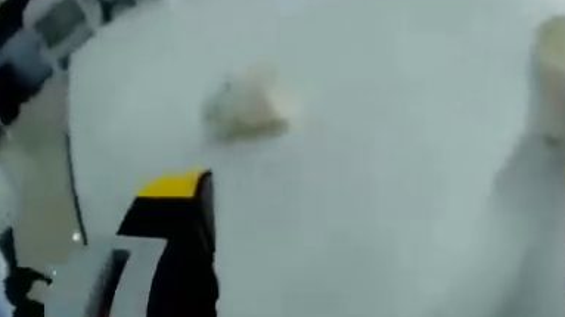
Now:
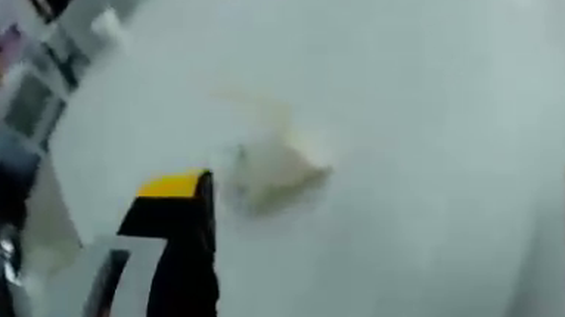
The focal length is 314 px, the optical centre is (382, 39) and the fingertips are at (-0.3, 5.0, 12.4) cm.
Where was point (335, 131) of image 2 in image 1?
[306, 97]
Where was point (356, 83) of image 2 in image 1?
[338, 72]
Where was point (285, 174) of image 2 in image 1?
[255, 114]
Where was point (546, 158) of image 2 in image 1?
[469, 171]
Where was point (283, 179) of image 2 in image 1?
[252, 118]
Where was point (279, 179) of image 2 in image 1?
[248, 116]
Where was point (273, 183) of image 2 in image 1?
[241, 118]
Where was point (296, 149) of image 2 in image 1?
[270, 100]
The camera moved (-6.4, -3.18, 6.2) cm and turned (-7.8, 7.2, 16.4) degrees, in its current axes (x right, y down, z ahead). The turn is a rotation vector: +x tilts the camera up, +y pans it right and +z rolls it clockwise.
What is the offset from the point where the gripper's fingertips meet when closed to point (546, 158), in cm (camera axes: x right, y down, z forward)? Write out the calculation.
Same point in image 1: (469, 171)
Lens distortion: too large to triangulate
Depth ≈ 20.0 cm
Right of the camera ≈ 12.3 cm
Down from the camera ≈ 8.9 cm
From the fingertips = (right, down, depth) - fingertips = (12.3, 8.9, 20.0) - (-0.3, 5.0, 12.4) = (12.6, 3.9, 7.6) cm
Would the fingertips close on that exact spot? no
